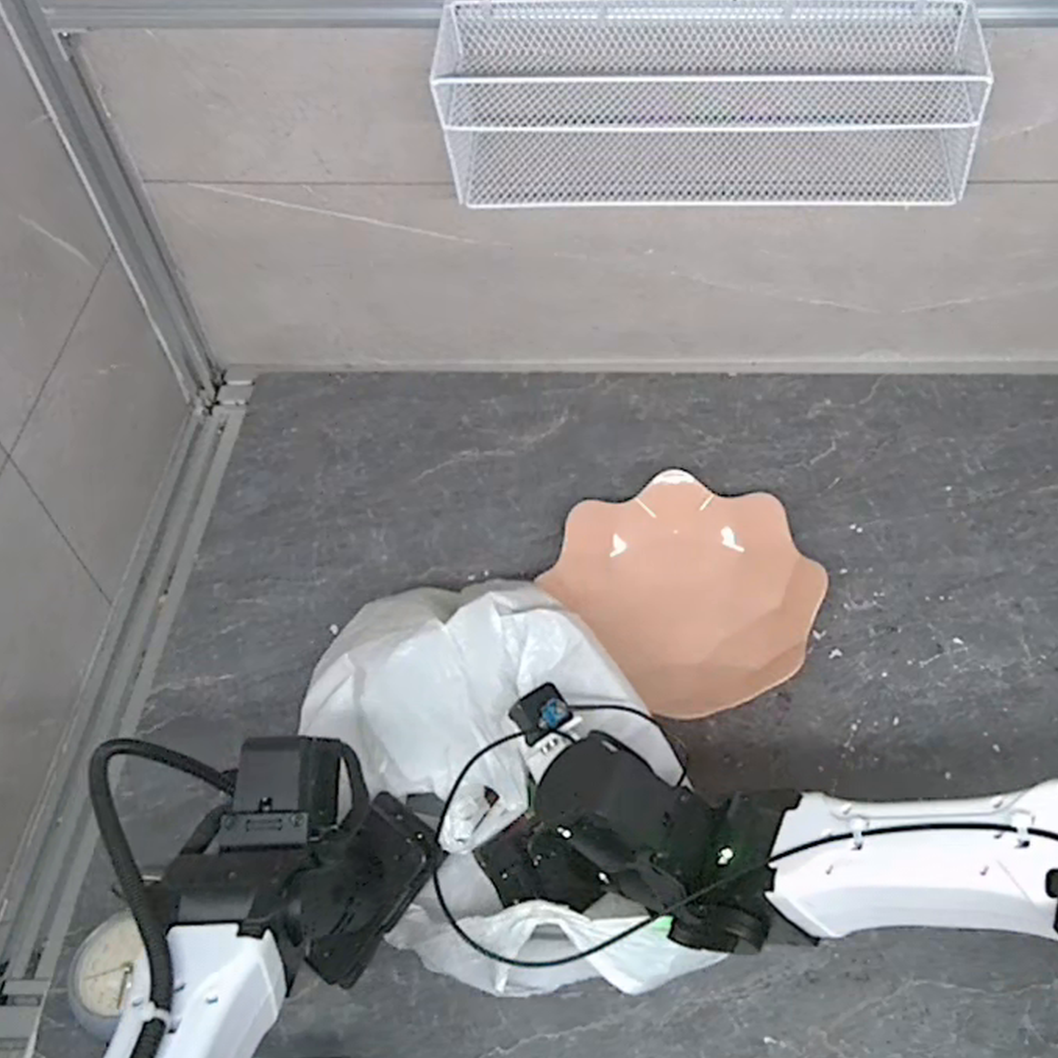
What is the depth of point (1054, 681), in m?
0.999
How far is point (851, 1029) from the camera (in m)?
0.819
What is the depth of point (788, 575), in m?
1.015
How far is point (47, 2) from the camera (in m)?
0.923
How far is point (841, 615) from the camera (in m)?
1.035
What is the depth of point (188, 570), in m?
1.079
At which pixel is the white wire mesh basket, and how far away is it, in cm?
(855, 114), 89.7 cm
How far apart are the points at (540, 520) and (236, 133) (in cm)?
45.3
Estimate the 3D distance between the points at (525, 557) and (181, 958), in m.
0.557
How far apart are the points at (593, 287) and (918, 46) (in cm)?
40.8
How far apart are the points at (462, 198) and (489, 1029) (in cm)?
64.8
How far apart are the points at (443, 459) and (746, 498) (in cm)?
32.7
